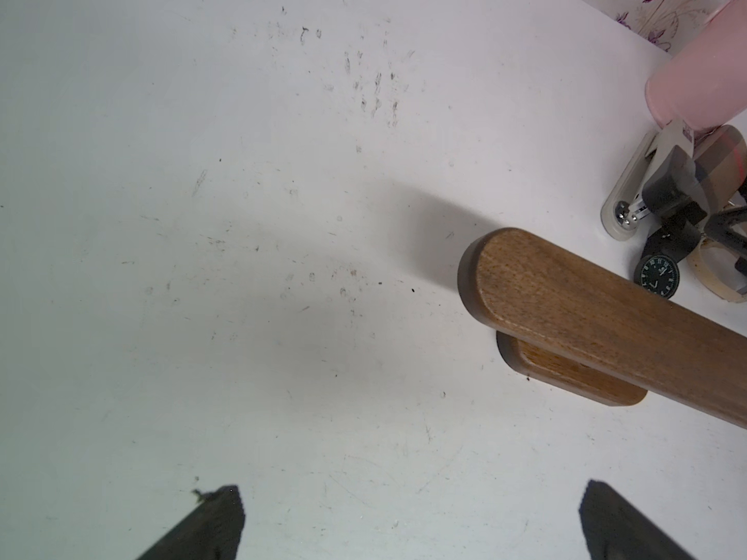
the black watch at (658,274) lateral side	right
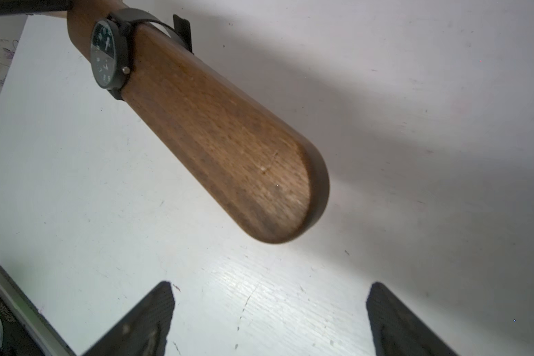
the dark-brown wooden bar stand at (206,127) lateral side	left
